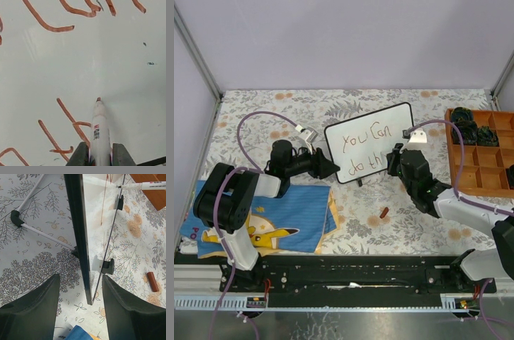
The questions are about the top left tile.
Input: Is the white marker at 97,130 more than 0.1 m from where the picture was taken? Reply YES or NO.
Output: YES
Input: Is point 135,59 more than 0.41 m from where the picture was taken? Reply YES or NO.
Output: NO
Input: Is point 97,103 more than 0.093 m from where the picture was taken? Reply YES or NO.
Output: YES
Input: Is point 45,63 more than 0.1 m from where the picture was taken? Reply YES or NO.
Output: YES
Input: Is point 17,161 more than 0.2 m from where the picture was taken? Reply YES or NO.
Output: YES
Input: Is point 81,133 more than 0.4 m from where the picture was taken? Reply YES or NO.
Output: NO
